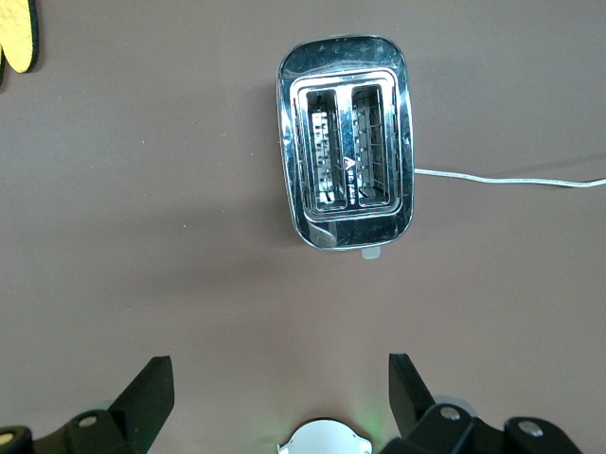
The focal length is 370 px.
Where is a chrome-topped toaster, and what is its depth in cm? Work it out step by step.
Position in the image: (347, 194)
Edge pixels: (339, 37), (354, 248)
Apparent span = sqrt((354 - 339)^2 + (248 - 37)^2) = 212 px
Physical span: about 24.4 cm
Distance from the camera = focal length * physical span / apparent span = 370 * 24.4 / 212 = 42.6 cm
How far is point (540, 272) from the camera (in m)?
0.649
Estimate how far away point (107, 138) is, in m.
0.603
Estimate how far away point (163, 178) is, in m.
0.617
